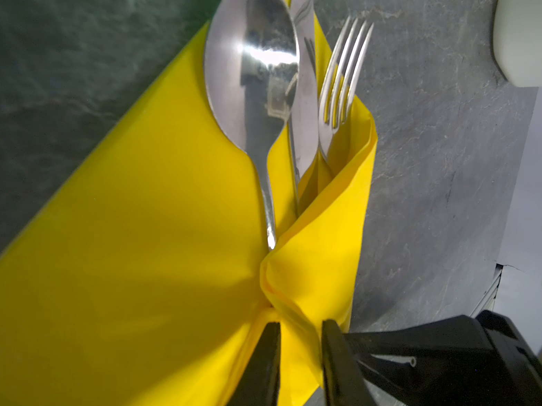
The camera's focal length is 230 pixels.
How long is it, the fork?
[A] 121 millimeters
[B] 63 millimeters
[B] 63 millimeters
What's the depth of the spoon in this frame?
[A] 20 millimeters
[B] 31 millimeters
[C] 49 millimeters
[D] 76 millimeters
[D] 76 millimeters
